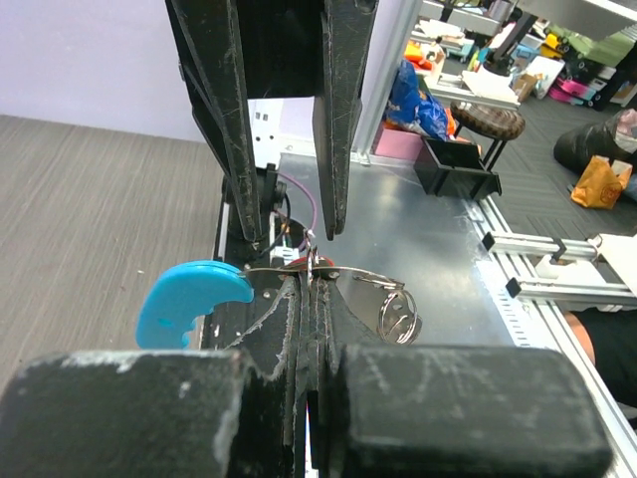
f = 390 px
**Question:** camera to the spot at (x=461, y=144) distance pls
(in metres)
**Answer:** 0.880 m

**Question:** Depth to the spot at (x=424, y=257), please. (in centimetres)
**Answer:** 70.5 cm

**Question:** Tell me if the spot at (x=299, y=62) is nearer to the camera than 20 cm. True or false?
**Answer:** true

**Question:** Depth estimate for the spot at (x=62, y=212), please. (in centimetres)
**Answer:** 59.8 cm

